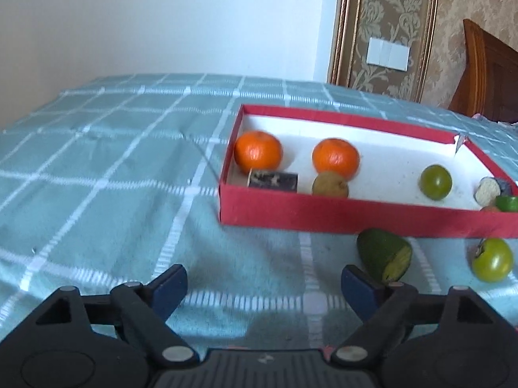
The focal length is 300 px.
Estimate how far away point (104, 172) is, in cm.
25.5
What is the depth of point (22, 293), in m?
0.131
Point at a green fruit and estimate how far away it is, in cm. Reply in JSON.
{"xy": [492, 261], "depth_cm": 16.2}
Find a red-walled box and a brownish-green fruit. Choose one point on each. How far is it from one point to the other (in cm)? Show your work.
Red-walled box: pixel (417, 145), depth ≈ 36.2 cm
Brownish-green fruit: pixel (329, 183), depth ≈ 22.4 cm
Offset across the image ≈ 16.9 cm
Depth offset = 36.2 - 22.4 = 13.8 cm
Distance = sqrt(offset across the image^2 + depth offset^2) = sqrt(16.9^2 + 13.8^2) = 21.8 cm
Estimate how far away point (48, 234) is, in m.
0.177
